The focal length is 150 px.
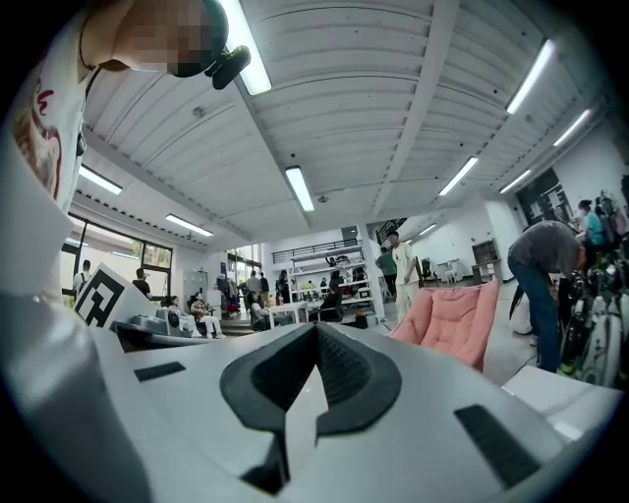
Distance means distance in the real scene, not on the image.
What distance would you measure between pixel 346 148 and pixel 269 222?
2.728m

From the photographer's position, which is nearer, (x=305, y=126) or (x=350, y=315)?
(x=305, y=126)

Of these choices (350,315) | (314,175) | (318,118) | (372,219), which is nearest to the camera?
(318,118)

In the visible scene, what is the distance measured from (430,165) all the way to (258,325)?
4.750 meters

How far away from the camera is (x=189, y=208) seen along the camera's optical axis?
233.8cm

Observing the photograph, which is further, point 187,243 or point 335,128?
point 187,243

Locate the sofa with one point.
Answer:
(448, 319)

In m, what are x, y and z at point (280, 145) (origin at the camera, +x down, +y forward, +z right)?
(-1.437, 1.764, -0.484)

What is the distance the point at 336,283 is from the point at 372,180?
2.218 m

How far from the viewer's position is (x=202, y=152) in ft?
4.976

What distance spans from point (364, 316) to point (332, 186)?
112.65 inches

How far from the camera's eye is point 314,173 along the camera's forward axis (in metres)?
2.419

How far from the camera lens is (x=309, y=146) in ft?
6.094

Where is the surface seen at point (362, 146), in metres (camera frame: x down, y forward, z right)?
(-1.579, 1.938, 0.709)

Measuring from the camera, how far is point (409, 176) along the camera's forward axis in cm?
266.1

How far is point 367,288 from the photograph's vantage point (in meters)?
3.285

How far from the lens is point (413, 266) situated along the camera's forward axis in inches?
82.94

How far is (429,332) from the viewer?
79.7 cm
